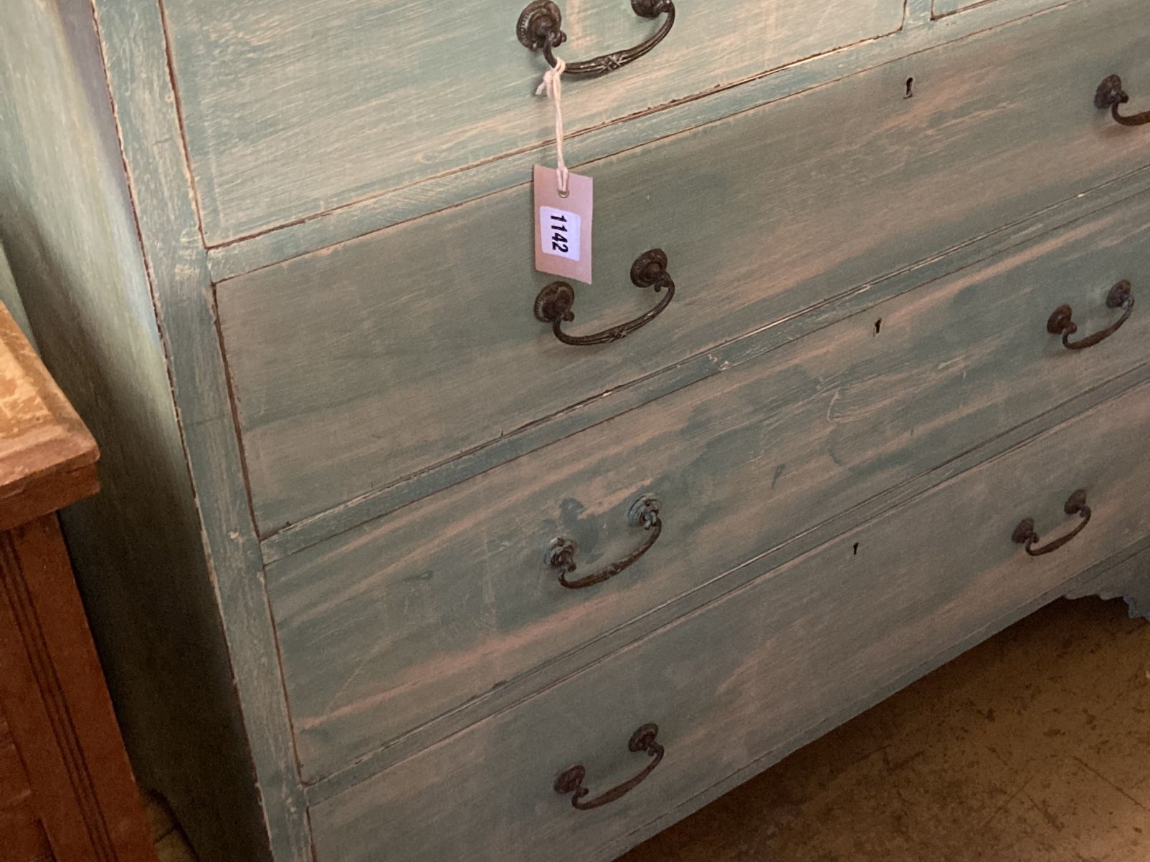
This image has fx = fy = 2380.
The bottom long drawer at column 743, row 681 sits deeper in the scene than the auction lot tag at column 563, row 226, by 0.39 metres.
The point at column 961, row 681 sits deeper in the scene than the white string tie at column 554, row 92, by 0.81 metres.
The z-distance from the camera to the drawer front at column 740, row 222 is 1.56 metres.
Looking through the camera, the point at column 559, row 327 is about 1.50 metres away.
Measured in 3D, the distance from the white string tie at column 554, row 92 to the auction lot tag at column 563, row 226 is 0.09 metres.
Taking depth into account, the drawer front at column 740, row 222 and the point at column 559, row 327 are 0.15 metres apart.
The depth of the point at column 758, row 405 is 1.68 metres.
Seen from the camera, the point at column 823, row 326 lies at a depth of 1.67 metres.
